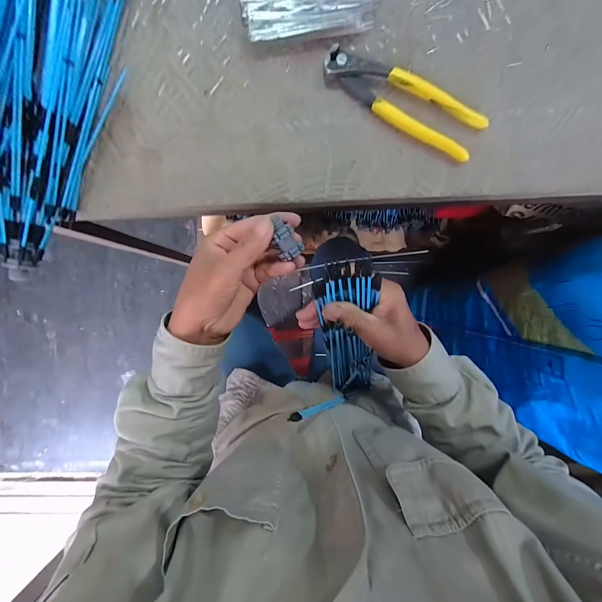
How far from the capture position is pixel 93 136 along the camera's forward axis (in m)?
0.282

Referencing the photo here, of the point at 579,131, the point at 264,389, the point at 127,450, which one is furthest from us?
the point at 264,389

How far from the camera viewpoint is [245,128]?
0.284 meters

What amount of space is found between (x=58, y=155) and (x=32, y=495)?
1.528 meters

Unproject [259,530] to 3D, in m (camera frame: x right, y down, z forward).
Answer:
(-0.027, 0.148, 0.178)

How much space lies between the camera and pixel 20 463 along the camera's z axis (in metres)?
1.050

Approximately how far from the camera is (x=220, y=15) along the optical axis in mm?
284

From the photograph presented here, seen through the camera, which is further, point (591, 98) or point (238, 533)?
point (591, 98)

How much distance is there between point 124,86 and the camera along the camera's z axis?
28.5 centimetres

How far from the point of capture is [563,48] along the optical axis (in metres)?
0.271

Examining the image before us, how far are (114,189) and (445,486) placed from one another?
0.392 metres

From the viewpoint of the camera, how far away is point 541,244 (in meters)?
0.830

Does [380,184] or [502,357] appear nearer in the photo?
[380,184]

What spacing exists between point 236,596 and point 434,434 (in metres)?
0.240

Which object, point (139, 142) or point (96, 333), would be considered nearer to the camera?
point (139, 142)

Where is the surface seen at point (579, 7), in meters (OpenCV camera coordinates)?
(0.273, -0.288, 0.272)

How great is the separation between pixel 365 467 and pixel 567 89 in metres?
0.408

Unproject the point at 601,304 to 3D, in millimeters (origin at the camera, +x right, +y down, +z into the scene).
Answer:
(386, 4, 356)

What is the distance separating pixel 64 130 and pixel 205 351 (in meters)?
0.253

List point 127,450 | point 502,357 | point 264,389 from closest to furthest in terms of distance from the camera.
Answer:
point 127,450
point 264,389
point 502,357

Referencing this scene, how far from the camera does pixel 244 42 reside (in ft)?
0.925

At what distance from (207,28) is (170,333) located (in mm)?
309

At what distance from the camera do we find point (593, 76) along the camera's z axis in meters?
0.272
